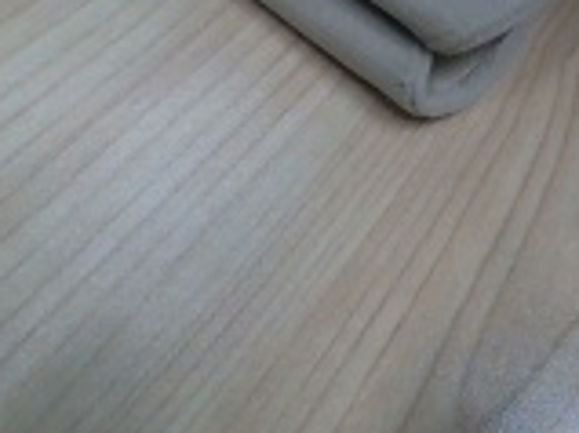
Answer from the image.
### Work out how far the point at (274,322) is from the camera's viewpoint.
0.123 m

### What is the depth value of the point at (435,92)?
0.151 m

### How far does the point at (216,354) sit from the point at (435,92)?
0.067 m

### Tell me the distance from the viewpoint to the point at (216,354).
0.119 m

